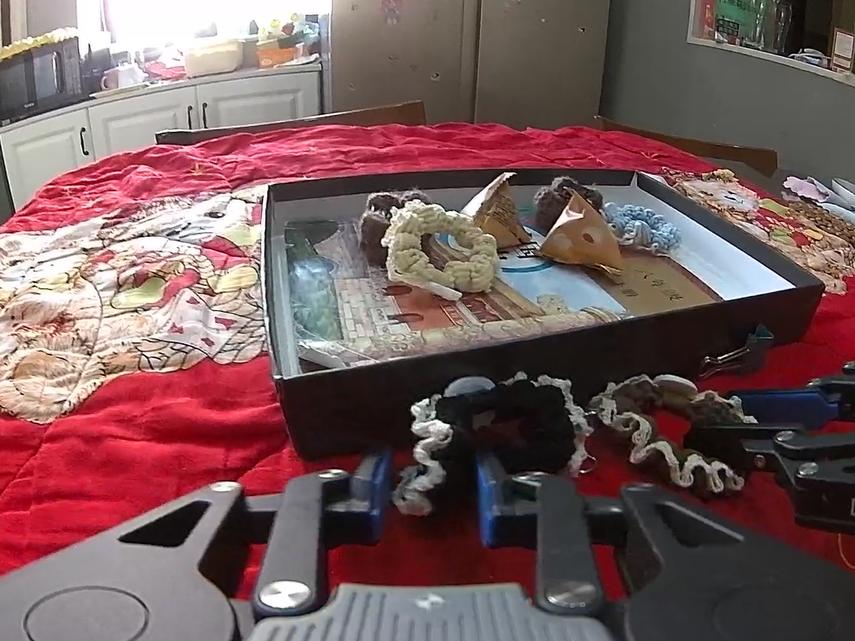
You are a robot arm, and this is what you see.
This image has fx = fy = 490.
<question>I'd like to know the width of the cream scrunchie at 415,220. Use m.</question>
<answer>About 0.065 meters</answer>
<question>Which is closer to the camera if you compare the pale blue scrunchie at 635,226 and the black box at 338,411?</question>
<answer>The black box</answer>
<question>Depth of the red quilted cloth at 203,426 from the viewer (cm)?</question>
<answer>About 18.6 centimeters</answer>
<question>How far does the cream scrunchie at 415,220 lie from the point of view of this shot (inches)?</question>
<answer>About 10.0 inches</answer>
